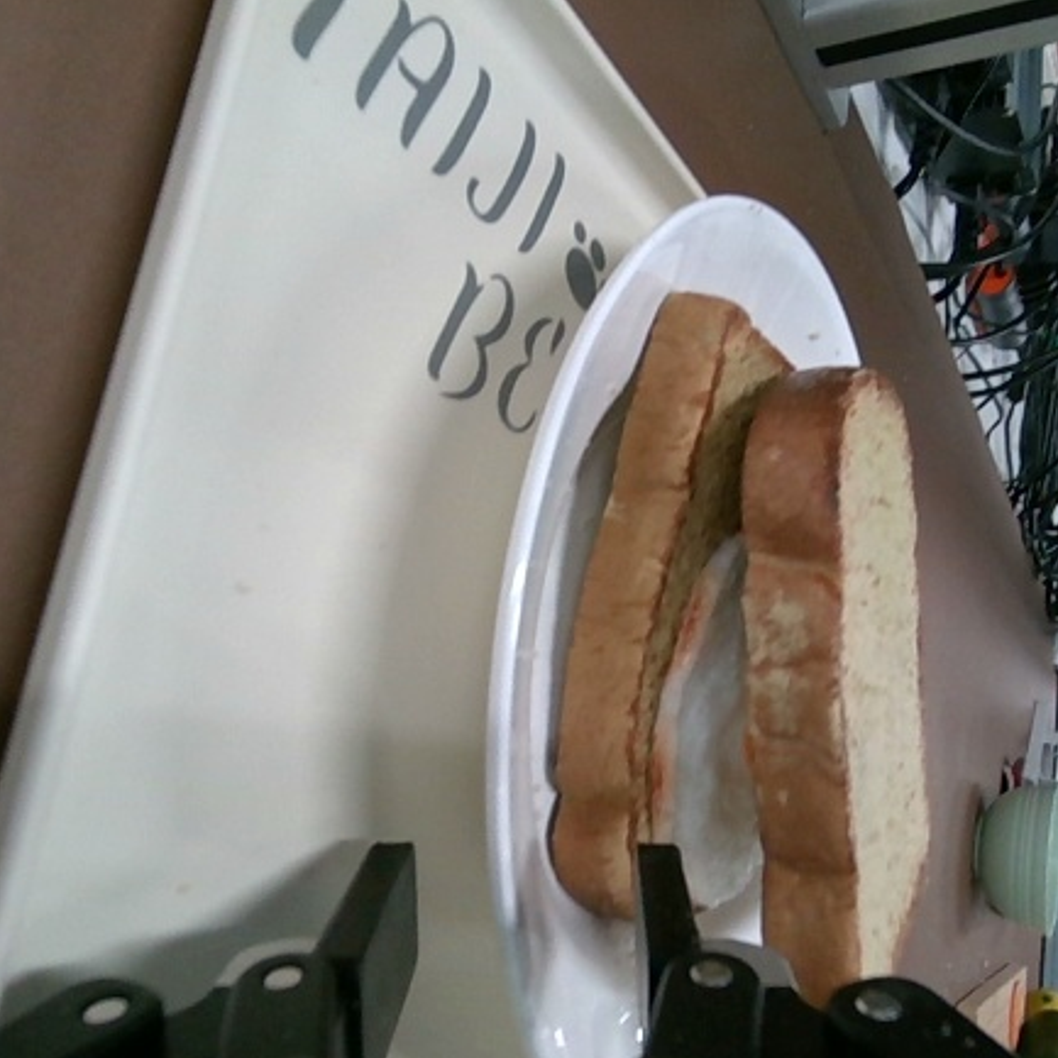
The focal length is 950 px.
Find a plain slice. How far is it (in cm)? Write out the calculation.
Location: (707, 367)
Opposite edges: (564, 888), (732, 303)
Apparent span = sqrt((732 - 564)^2 + (888 - 303)^2) = 609 px
Actual span: about 12.3 cm
Depth = focal length * actual span / apparent span = 950 * 12.3 / 609 = 19.2 cm
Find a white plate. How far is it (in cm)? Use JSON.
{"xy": [734, 248], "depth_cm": 21.8}
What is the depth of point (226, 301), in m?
0.14
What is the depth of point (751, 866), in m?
0.22
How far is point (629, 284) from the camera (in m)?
0.18
